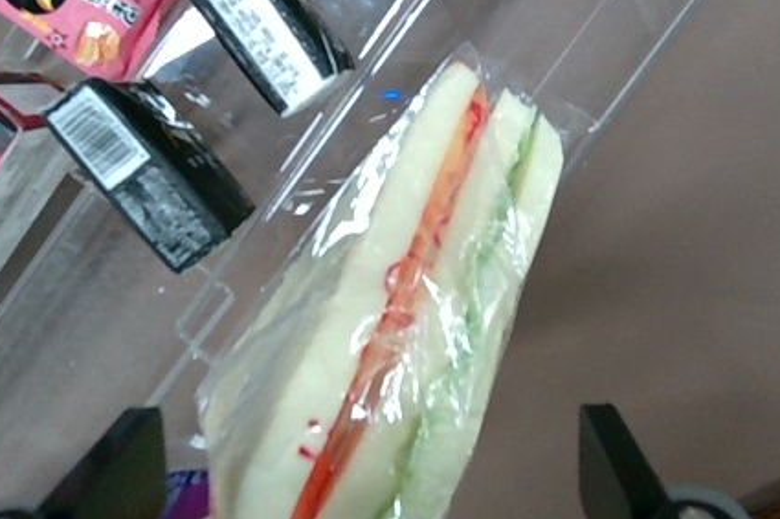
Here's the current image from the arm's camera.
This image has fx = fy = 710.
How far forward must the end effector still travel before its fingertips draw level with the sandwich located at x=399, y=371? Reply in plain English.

Along the tool axis, the sandwich located at x=399, y=371 sits beyond the tool tip by 0.8 cm.

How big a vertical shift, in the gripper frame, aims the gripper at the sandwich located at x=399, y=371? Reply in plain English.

In the wrist camera image, the vertical offset of the sandwich located at x=399, y=371 from the gripper's pointing line is 0.6 cm up.

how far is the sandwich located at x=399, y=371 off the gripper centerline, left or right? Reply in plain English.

I need to move sideways to line up with the sandwich located at x=399, y=371, and the move is 0.4 cm to the right.

